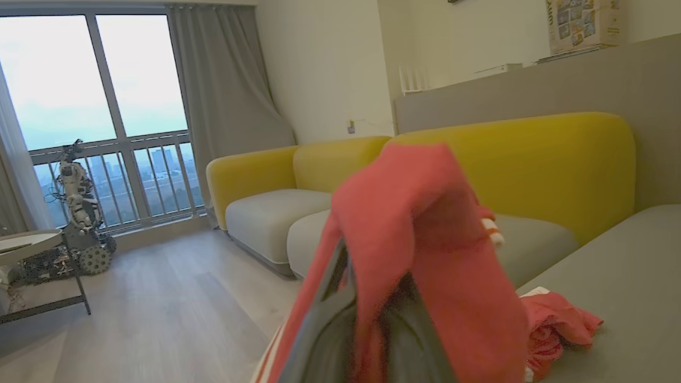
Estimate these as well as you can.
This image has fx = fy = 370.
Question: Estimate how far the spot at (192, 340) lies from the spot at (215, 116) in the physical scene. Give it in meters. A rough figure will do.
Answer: I'd say 2.5 meters.

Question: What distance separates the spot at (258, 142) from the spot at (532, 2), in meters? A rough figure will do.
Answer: Somewhere around 2.6 meters.

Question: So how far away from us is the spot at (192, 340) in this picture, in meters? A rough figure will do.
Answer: About 1.5 meters.

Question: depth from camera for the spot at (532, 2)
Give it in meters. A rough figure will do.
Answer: Maybe 1.7 meters.

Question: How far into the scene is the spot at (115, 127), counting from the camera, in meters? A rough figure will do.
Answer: Roughly 3.5 meters.

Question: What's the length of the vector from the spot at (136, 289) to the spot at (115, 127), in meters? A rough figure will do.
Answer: About 1.8 meters.

